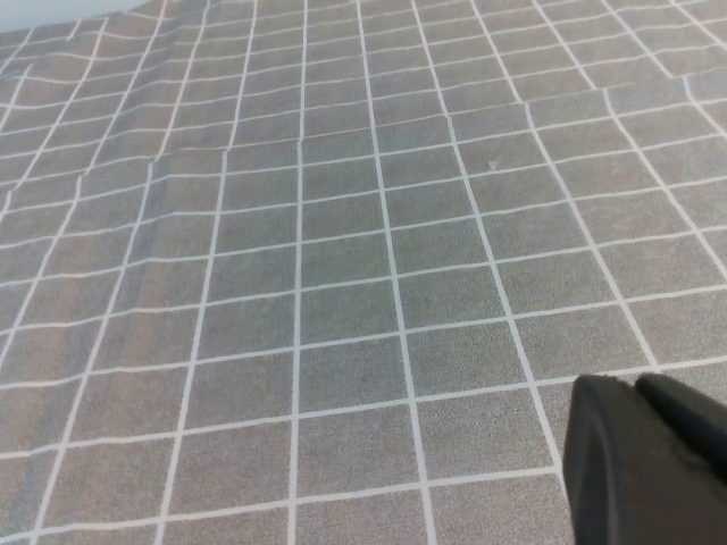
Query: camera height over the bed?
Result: 21.9 centimeters.
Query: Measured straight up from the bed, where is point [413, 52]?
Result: 0.0 centimeters.
